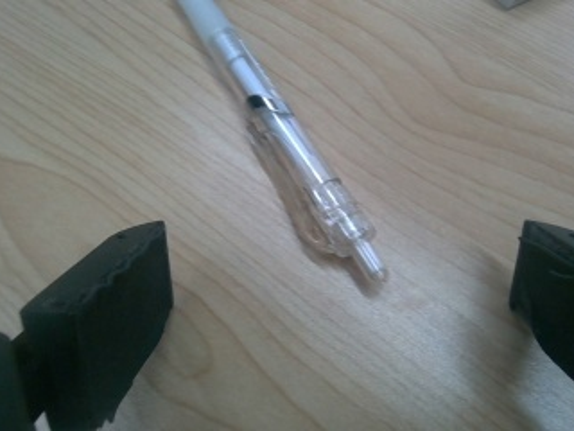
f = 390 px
> depth from camera for point (420, 130)
122 mm
> Point (106, 54) is how far from the camera?
145 mm
> From where this photo was taken, how far away is point (221, 237)?
110 mm
